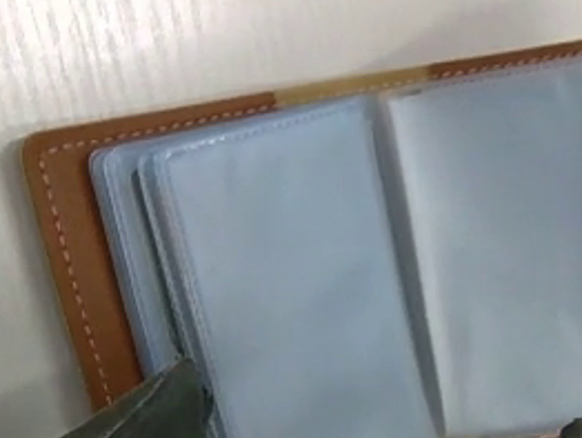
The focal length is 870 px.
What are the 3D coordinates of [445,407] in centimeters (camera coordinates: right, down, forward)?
(3.9, 4.8, 21.6)

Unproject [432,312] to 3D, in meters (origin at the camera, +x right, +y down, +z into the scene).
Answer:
(0.035, 0.023, 0.214)

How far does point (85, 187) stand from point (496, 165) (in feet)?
0.312

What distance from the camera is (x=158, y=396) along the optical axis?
0.141m

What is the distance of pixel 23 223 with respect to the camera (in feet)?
0.574

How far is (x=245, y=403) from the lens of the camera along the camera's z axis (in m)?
0.184

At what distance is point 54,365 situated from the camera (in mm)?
178

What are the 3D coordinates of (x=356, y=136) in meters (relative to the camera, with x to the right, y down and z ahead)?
(0.015, -0.018, 0.199)

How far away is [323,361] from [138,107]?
2.60 inches

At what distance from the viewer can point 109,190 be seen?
0.174 meters

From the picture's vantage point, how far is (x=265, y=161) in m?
0.186

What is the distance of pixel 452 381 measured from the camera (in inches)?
8.50

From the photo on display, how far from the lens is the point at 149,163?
17.4cm

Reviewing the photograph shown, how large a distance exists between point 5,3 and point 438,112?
0.312 feet

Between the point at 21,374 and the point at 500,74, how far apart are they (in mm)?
125

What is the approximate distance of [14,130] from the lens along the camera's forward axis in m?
0.174
